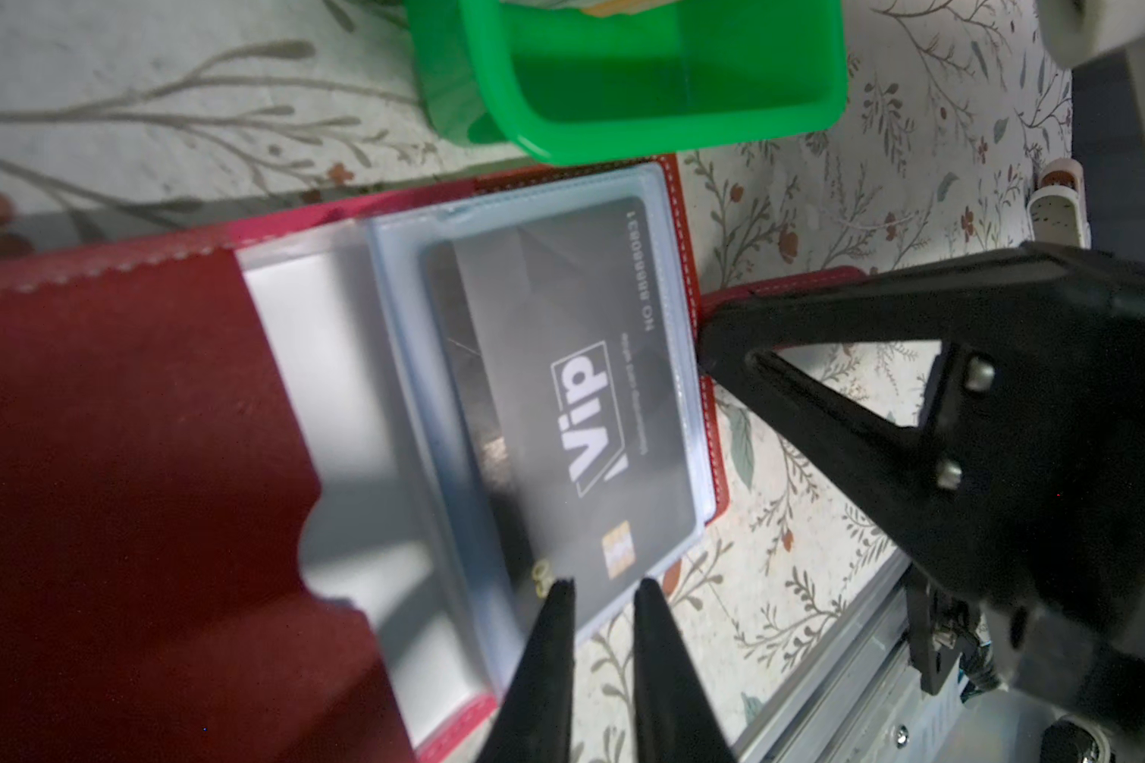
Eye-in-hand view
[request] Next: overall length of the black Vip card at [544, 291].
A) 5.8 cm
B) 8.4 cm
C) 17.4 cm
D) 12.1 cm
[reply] B
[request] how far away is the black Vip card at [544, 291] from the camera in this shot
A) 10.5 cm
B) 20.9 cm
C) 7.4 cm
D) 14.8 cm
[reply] A
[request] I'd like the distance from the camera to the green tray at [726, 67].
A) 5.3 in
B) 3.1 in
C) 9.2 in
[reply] A
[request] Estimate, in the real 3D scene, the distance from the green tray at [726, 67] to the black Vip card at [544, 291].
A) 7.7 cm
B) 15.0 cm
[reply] A
